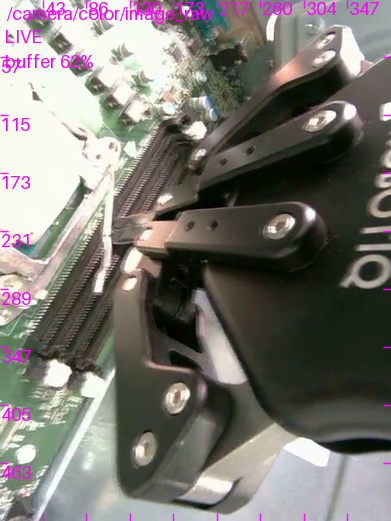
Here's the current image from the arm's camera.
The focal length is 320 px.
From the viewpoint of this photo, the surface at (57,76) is 14 centimetres away.
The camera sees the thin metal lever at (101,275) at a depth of 17 centimetres.
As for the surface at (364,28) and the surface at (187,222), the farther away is the surface at (364,28).
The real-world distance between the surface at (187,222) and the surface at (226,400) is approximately 5 centimetres.
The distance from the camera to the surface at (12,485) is 15 centimetres.
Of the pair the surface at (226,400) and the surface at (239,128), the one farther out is the surface at (239,128).
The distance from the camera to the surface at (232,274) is 9 centimetres.
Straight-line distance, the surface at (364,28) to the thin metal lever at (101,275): 18 centimetres.
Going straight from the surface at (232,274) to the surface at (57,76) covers 12 centimetres.
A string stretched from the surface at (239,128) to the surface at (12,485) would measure 19 centimetres.
